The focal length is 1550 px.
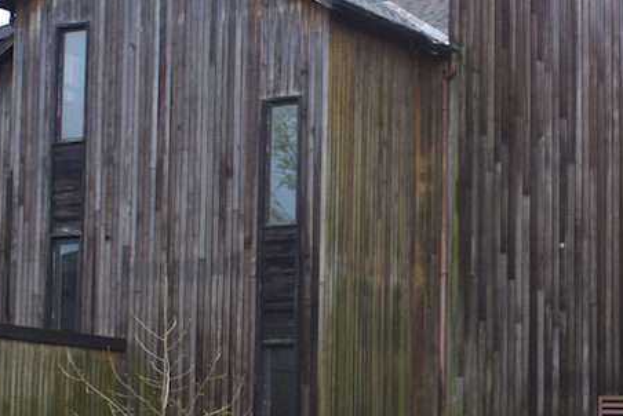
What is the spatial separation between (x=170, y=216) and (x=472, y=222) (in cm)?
490

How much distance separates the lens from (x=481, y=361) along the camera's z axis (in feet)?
79.2

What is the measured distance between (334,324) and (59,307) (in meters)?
4.82

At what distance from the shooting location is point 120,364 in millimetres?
22733

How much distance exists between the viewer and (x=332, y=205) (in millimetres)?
21744

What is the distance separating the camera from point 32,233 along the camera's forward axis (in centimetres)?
2442

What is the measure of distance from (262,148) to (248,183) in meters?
0.55

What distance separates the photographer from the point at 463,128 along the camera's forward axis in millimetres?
24850

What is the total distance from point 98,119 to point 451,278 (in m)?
5.99

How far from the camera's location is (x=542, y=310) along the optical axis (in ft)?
79.3

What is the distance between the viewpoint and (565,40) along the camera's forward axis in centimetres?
2470

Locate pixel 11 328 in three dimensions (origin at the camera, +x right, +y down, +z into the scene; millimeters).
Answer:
(-3945, 1593, 20687)

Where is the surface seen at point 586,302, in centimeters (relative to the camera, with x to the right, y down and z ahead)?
(429, 147, 2400)

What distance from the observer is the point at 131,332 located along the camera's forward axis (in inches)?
903

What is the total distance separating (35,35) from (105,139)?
232 cm

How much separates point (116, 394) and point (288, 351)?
272 cm

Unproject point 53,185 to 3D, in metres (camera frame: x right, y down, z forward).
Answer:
(-4.00, -0.35, 24.36)

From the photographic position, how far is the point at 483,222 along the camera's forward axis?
24623 millimetres
